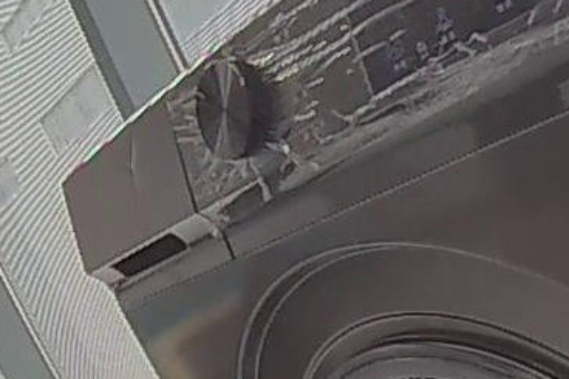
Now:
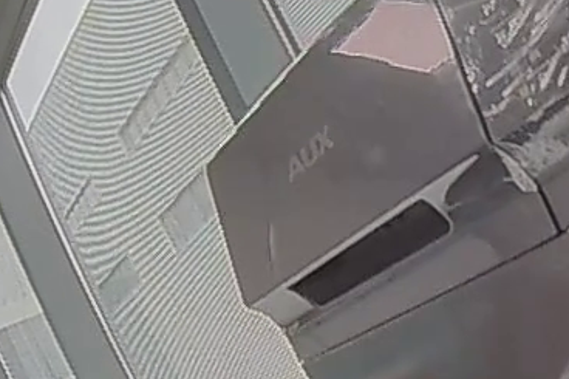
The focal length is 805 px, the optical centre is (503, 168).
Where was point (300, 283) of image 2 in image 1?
[115, 264]
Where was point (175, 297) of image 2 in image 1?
[50, 217]
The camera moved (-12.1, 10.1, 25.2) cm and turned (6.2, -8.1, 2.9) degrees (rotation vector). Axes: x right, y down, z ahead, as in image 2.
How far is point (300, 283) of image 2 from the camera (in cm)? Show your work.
In image 1: (115, 264)
Lens distortion: too large to triangulate
Estimated depth ≈ 38.0 cm
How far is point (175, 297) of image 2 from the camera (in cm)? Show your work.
In image 1: (50, 217)
Lens distortion: too large to triangulate
Estimated depth ≈ 210.3 cm
